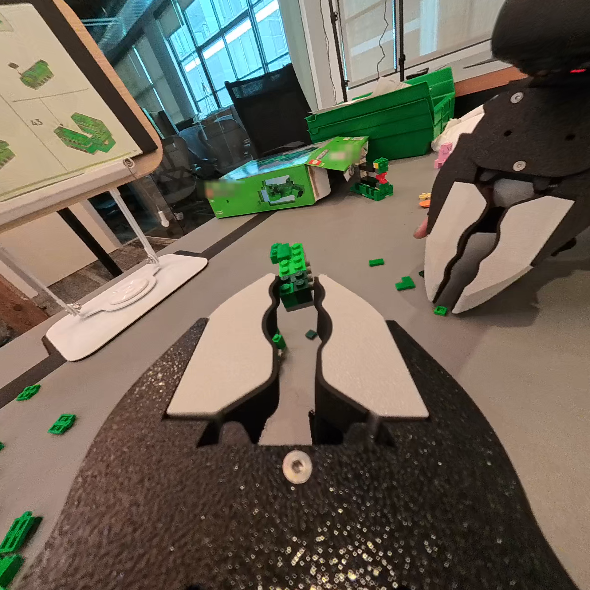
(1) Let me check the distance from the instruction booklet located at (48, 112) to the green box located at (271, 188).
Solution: 12.6 inches.
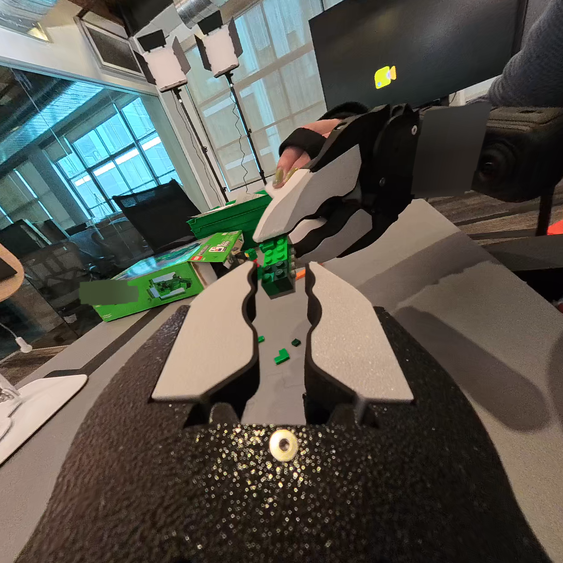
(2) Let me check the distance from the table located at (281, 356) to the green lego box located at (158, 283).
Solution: 14.4 inches.
